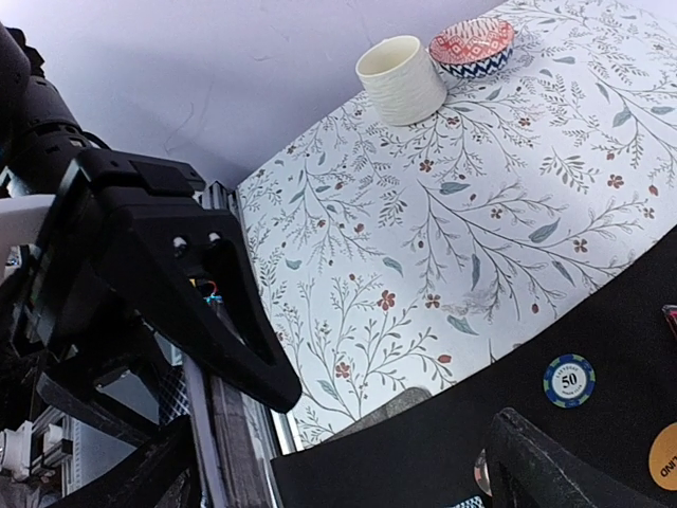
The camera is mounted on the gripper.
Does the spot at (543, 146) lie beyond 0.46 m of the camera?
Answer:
no
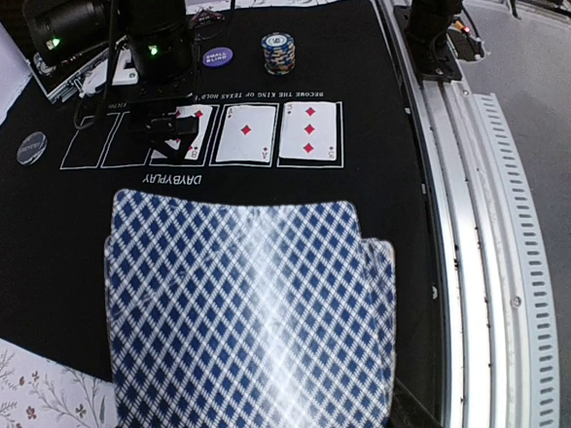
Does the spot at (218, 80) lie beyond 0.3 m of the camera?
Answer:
yes
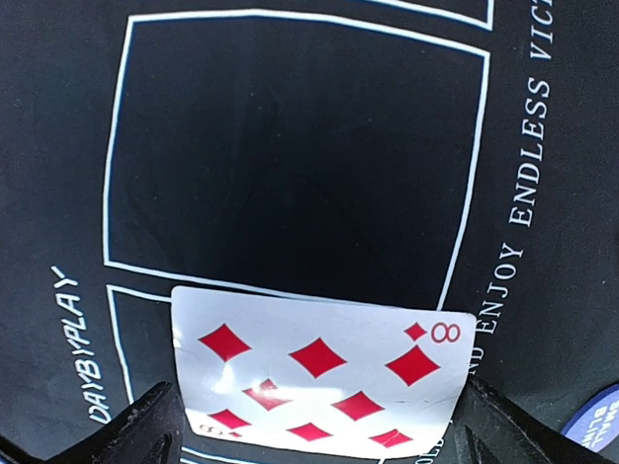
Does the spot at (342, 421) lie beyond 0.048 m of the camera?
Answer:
yes
